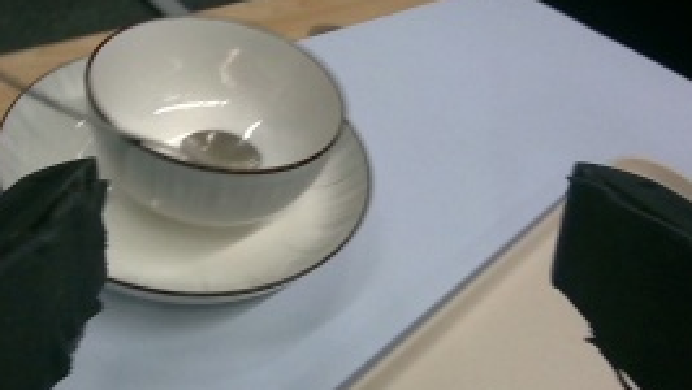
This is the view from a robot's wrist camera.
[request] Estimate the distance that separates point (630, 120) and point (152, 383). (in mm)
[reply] approx. 425 millimetres
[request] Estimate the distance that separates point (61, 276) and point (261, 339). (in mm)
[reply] approx. 175 millimetres
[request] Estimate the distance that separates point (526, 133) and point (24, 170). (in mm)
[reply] approx. 331 millimetres
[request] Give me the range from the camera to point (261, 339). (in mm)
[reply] approx. 242 millimetres
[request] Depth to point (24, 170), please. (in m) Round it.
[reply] approx. 0.24 metres
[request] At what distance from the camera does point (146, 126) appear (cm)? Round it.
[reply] approx. 26 centimetres
